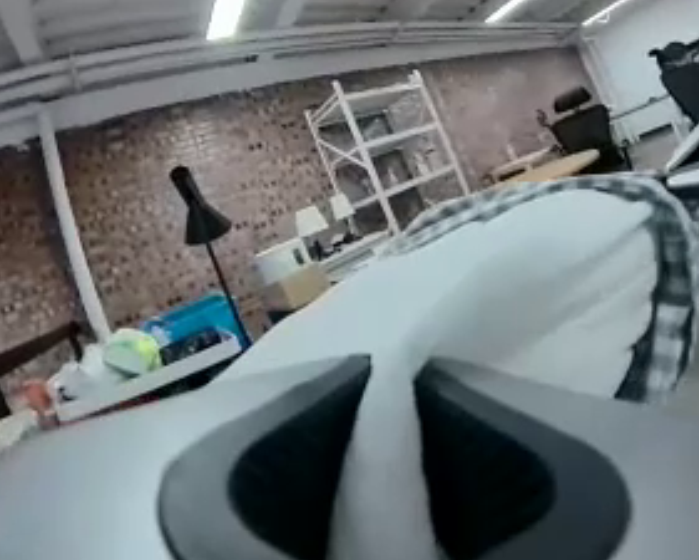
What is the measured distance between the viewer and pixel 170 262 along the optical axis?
273.2 cm

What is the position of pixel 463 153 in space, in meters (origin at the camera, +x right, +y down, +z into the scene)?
(1.319, -1.413, 4.005)

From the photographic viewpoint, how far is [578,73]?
499.6 centimetres

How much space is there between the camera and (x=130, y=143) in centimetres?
257.9

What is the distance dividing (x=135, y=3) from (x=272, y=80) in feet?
4.452

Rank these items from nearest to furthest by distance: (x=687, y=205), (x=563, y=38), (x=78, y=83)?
1. (x=687, y=205)
2. (x=78, y=83)
3. (x=563, y=38)

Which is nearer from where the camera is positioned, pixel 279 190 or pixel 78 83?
pixel 78 83

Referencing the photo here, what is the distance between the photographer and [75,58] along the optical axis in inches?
74.48

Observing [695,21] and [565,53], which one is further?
[565,53]

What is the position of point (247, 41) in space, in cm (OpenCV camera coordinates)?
(-85.8, -186.7, 255.8)

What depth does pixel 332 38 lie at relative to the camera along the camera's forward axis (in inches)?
118.53

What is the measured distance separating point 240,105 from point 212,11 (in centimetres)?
127.0

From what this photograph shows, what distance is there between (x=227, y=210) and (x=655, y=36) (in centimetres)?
574.2

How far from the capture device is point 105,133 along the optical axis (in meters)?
2.488

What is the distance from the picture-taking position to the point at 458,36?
12.651 feet

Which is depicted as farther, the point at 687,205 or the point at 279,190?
the point at 279,190

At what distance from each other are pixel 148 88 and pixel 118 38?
1.572ft

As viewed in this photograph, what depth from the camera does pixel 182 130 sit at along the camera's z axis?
275.3 centimetres

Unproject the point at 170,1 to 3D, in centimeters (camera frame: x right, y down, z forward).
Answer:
(-139.2, -197.4, 214.5)

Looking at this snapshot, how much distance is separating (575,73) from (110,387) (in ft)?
22.922

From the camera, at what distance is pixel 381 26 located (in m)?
3.044

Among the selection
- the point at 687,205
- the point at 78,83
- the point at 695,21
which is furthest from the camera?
the point at 695,21

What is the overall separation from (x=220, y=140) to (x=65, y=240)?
55.29 inches
